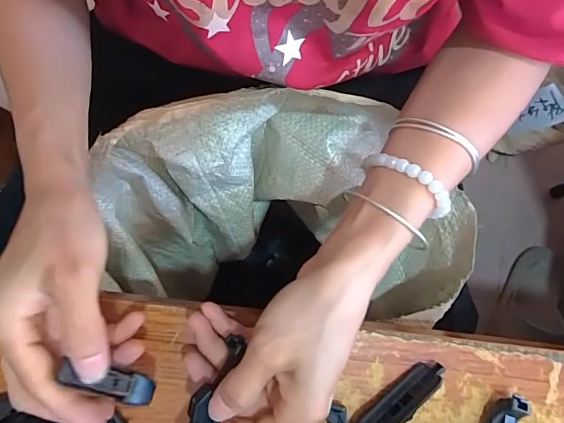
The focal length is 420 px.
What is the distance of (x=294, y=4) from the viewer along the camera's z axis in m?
0.25

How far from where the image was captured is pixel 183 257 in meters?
0.46

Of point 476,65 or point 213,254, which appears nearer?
point 476,65

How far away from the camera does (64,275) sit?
0.20 metres

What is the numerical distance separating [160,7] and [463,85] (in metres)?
0.21

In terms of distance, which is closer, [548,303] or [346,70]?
[346,70]

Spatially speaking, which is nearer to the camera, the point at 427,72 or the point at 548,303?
the point at 427,72

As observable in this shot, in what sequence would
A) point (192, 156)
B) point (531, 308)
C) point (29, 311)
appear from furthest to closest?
point (531, 308)
point (192, 156)
point (29, 311)

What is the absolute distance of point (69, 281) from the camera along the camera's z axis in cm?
20.3

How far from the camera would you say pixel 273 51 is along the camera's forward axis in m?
0.28

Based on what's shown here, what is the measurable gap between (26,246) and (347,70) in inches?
9.17

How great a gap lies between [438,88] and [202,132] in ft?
0.60

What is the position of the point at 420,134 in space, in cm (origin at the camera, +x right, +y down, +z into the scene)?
(8.6, -4.8, 26.6)

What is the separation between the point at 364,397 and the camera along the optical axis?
0.920ft

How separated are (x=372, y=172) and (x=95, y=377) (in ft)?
0.64

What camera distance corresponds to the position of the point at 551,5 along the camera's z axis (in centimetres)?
22.2

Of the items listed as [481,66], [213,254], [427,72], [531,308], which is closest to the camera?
[481,66]

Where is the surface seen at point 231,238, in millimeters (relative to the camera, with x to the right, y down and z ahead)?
(-53, 28, 443)

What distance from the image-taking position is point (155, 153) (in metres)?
0.34

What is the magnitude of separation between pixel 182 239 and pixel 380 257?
0.24 metres

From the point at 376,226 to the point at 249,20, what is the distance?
0.15m

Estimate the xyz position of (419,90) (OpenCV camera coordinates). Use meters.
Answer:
(0.092, -0.081, 0.286)

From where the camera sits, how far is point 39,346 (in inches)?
8.27
